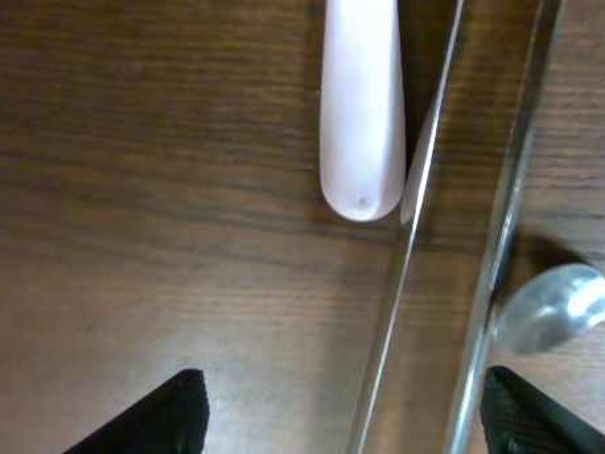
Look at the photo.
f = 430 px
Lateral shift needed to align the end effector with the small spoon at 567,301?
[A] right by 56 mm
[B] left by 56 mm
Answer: A
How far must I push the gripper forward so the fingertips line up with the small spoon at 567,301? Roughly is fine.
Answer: 20 mm
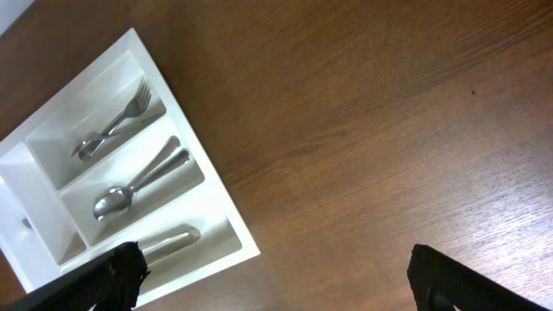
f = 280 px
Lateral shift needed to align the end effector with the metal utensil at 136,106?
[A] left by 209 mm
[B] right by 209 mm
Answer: A
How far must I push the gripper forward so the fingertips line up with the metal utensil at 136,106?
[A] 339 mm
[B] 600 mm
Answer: A
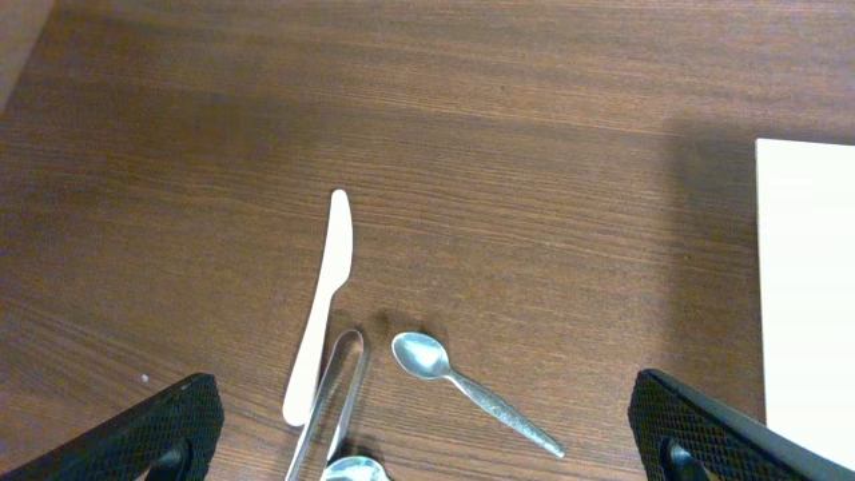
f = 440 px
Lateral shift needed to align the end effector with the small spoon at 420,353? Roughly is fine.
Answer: left by 6 mm
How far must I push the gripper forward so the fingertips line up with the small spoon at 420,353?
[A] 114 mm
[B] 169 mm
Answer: B
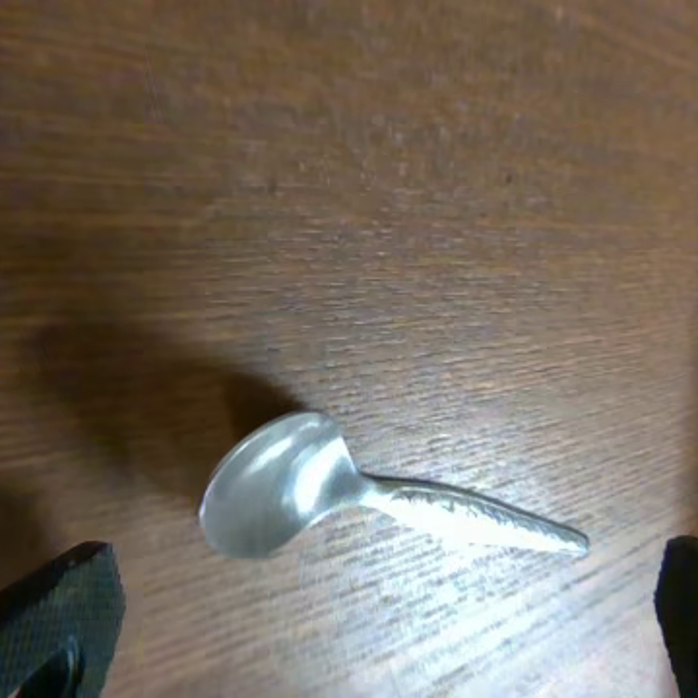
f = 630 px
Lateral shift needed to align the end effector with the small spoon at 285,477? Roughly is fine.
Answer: left by 19 mm
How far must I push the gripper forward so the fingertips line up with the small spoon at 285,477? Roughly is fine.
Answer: 22 mm
